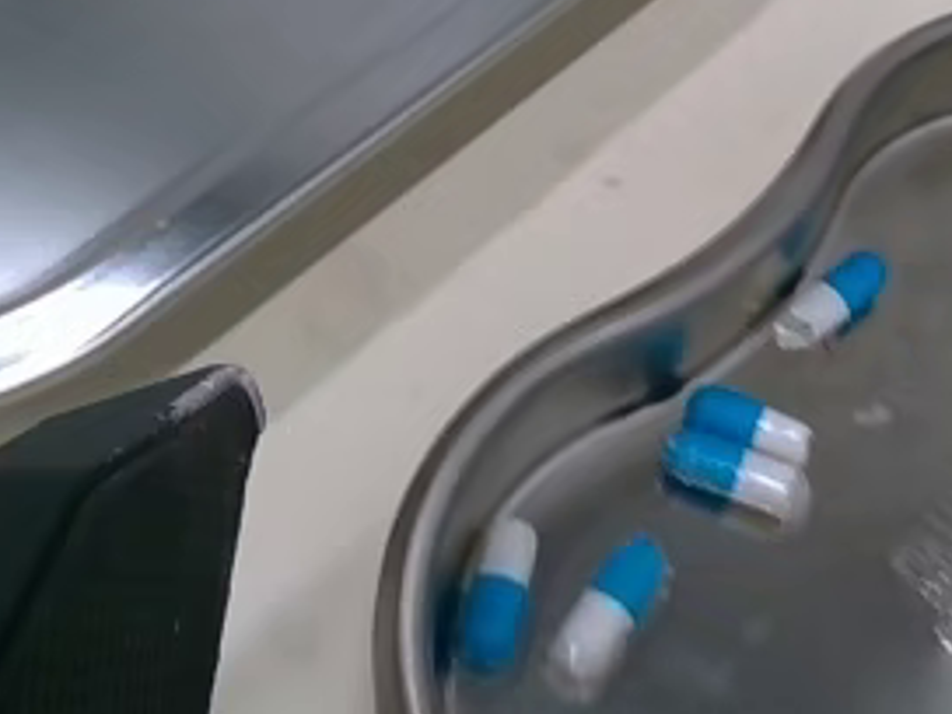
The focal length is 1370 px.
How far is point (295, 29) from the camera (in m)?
0.237
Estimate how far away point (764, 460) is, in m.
0.193
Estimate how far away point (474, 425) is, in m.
0.173
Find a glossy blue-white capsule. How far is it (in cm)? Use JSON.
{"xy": [621, 593], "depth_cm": 18.1}
